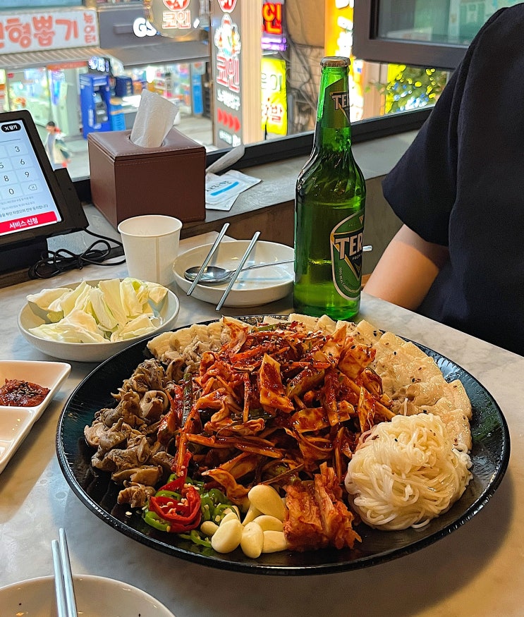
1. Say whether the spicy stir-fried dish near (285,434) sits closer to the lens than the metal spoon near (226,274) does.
Yep
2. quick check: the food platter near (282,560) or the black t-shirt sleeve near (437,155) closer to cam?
Of the food platter near (282,560) and the black t-shirt sleeve near (437,155), the shallower in depth is the food platter.
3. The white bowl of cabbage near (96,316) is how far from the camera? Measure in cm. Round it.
The range from the camera to the white bowl of cabbage near (96,316) is 103 centimetres.
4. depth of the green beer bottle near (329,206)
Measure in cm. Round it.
The camera is separated from the green beer bottle near (329,206) by 101 centimetres.
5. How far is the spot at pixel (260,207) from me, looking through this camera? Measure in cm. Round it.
Relative to the camera, the spot at pixel (260,207) sits at a depth of 152 centimetres.
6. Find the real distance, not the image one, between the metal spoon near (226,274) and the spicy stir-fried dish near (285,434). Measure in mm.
Between the metal spoon near (226,274) and the spicy stir-fried dish near (285,434), the distance is 341 millimetres.
